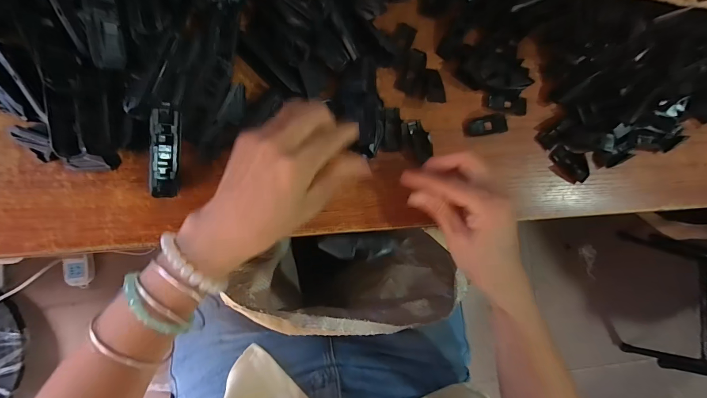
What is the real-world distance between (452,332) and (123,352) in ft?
1.187

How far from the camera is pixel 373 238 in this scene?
12.23 inches

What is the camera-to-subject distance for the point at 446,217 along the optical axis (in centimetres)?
26.2

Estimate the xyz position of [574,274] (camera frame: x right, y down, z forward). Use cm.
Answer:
(66.0, 22.6, 98.5)

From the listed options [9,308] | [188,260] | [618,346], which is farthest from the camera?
[618,346]

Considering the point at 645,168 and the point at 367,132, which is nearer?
the point at 367,132

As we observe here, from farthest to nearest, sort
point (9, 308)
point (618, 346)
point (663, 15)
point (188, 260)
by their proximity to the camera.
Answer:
point (618, 346)
point (9, 308)
point (663, 15)
point (188, 260)

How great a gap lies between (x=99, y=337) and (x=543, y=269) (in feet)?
3.595

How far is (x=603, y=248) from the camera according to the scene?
43.44 inches

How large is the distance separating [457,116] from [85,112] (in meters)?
0.311

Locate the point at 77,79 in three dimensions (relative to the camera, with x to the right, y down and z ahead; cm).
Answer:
(-19.6, -8.5, 23.5)

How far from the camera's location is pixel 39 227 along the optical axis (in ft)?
0.853

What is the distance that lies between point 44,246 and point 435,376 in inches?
16.22

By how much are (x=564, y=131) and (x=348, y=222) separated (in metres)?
0.239

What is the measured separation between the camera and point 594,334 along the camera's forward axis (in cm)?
100.2

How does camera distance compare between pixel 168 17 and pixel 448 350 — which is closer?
pixel 168 17

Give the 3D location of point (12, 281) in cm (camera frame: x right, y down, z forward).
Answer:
(-77.5, 18.8, 75.0)

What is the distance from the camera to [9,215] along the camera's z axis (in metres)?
0.258

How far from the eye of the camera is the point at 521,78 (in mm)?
316

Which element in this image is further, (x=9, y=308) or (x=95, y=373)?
(x=9, y=308)

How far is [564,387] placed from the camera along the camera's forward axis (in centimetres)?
30.0

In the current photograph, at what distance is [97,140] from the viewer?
248mm

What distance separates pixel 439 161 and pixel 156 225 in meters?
0.244
